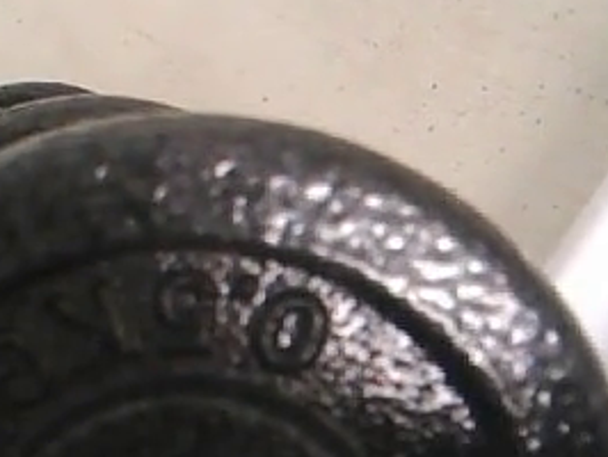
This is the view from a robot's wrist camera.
Has the black plate at 414,373 got more than 170 millimeters of space between it and the camera?
No
The spot at pixel 190,391 nearer to the lens than the spot at pixel 469,74?
Yes
How far is the black plate at 414,373 away from the spot at pixel 382,327 (mm)? A rough figure will do. Answer in a sentence.
The real-world distance between the black plate at 414,373 and the spot at pixel 382,327 is approximately 5 millimeters.
